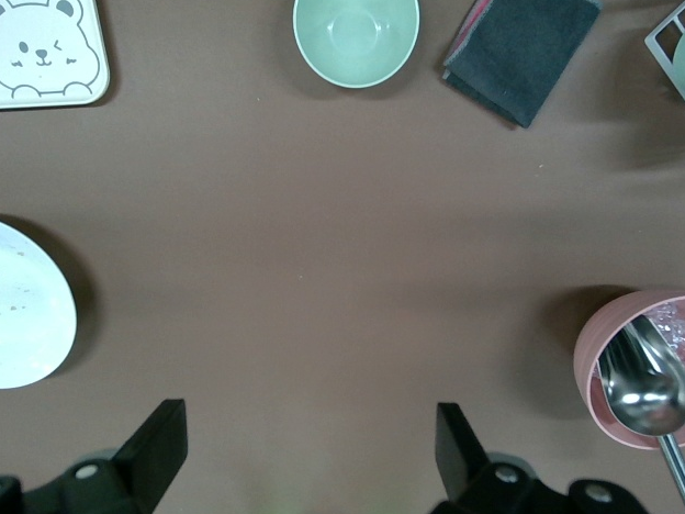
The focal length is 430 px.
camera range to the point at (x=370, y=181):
19.7 inches.
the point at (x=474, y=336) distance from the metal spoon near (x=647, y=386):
8.1 inches.
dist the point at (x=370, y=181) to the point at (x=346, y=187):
1.1 inches.
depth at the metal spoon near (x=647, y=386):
19.9 inches.
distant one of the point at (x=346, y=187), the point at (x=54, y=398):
The point at (x=54, y=398).
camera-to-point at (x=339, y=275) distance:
21.0 inches.
